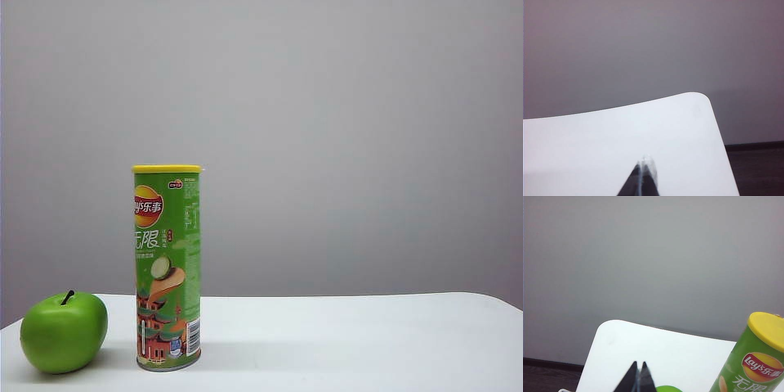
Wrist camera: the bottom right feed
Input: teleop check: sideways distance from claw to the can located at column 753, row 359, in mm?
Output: right 124 millimeters
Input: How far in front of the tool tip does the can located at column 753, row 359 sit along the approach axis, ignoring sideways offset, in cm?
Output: around 9.4 centimeters
